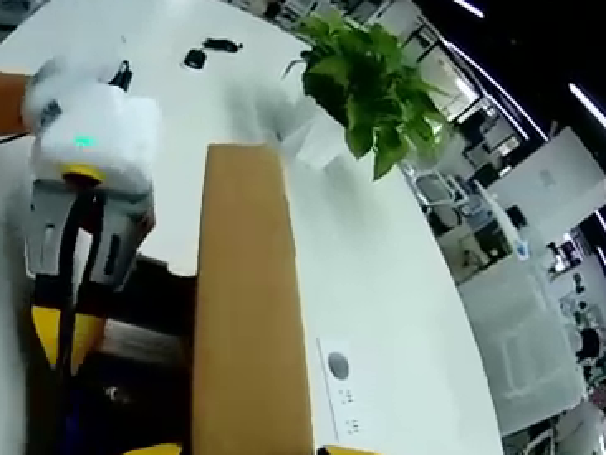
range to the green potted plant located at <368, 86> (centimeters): 58.6
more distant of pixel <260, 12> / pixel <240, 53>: pixel <260, 12>
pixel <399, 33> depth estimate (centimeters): 615.1
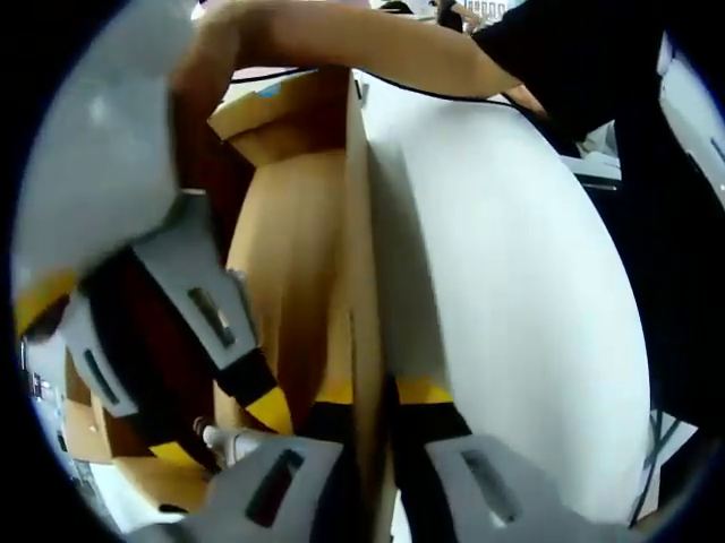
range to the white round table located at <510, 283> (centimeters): 14.0
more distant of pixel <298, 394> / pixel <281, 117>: pixel <281, 117>
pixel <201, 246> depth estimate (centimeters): 6.4
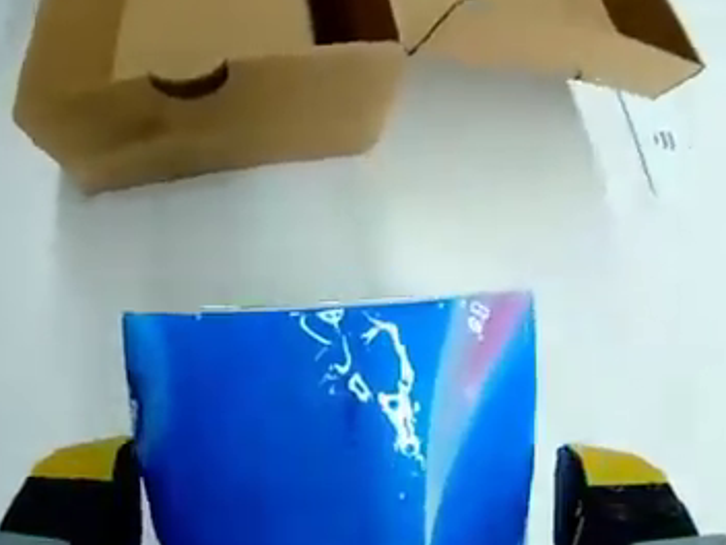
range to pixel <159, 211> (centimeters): 21.2
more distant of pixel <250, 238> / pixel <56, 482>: pixel <250, 238>
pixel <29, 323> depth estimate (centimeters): 19.2
